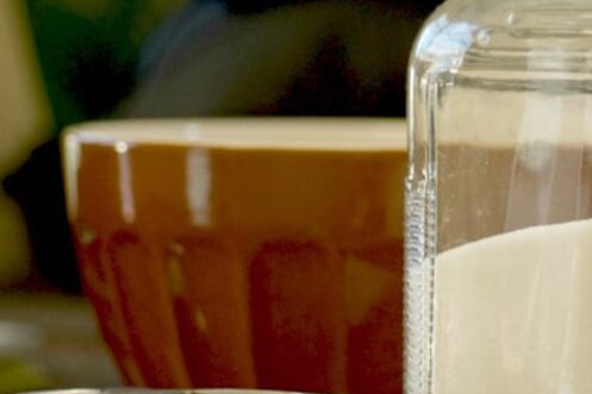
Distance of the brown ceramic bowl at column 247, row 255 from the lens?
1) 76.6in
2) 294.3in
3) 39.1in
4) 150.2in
3) 39.1in
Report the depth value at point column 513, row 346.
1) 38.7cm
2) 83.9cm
2) 83.9cm
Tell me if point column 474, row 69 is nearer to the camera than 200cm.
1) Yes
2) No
1) Yes
